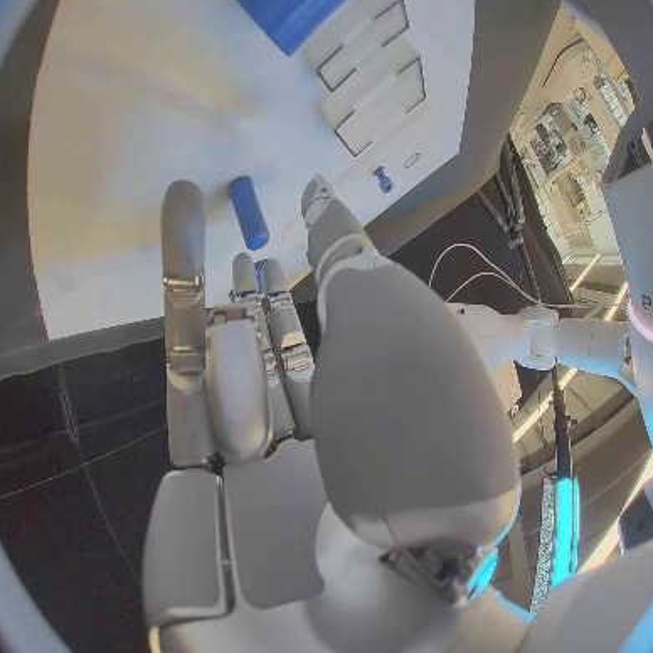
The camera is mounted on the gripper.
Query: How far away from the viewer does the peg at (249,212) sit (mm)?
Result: It's 127 millimetres away.
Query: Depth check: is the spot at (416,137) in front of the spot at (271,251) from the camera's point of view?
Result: yes
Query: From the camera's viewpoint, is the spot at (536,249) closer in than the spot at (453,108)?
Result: no
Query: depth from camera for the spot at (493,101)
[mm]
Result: Close to 176 millimetres.
